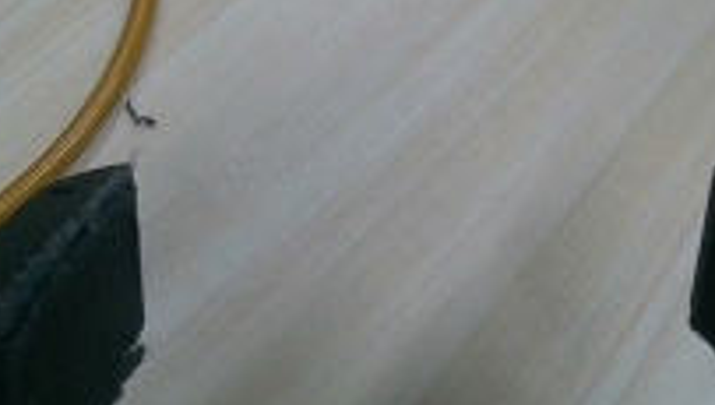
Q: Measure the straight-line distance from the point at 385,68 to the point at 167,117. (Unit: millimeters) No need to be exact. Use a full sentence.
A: The point at 385,68 and the point at 167,117 are 47 millimetres apart.
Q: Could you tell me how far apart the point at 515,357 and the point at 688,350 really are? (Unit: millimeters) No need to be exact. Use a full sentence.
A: The point at 688,350 lies at a distance from the point at 515,357 of about 32 millimetres.
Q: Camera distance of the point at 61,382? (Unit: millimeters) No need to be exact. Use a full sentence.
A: The distance from the camera to the point at 61,382 is 75 millimetres.
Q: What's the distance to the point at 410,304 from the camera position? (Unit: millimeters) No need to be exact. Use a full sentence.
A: The point at 410,304 has a depth from the camera of 141 millimetres.
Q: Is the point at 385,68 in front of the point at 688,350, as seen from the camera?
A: No.
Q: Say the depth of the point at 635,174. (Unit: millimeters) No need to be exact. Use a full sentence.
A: The point at 635,174 is at a depth of 155 millimetres.
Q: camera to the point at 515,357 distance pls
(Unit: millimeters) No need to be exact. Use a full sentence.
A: The range from the camera to the point at 515,357 is 138 millimetres.
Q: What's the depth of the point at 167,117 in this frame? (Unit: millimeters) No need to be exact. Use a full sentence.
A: The range from the camera to the point at 167,117 is 153 millimetres.
